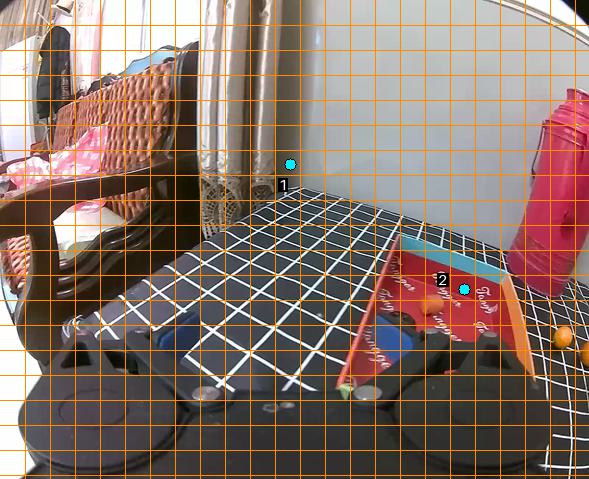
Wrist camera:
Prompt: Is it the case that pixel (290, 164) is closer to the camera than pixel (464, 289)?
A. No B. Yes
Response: A

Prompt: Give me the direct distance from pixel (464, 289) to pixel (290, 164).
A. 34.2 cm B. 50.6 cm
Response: B

